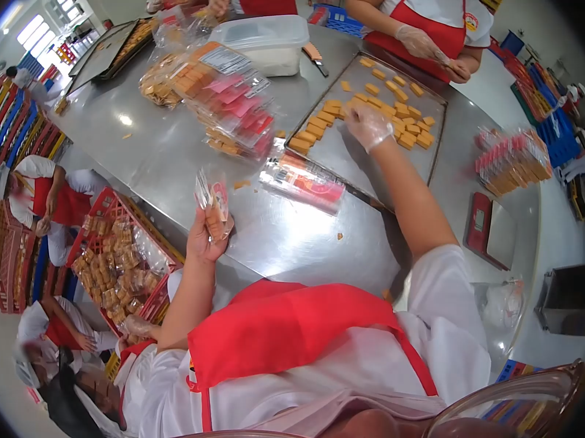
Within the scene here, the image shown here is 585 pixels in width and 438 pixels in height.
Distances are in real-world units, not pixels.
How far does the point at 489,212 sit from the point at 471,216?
0.057 meters

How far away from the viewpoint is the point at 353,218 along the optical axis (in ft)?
1.414

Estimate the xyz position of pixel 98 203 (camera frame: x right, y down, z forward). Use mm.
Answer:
(-1182, -100, 986)

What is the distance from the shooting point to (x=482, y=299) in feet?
1.239

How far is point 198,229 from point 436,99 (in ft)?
2.377

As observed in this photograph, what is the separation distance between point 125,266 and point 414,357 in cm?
127.2

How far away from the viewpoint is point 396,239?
1.392ft

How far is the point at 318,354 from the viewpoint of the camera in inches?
7.67

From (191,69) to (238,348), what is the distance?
0.378 metres

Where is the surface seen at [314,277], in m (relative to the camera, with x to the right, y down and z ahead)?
(0.041, 0.109, 0.410)

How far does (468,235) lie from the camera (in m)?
0.411

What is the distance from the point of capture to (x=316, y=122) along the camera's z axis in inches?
17.53

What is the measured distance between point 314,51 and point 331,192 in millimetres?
441

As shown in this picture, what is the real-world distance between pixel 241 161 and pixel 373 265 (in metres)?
0.348

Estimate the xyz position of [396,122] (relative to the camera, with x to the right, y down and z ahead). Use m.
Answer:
(0.253, -0.233, 0.464)

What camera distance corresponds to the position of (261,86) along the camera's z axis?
0.966 feet

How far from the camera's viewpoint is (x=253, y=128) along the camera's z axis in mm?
362

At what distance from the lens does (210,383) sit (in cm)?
17.4
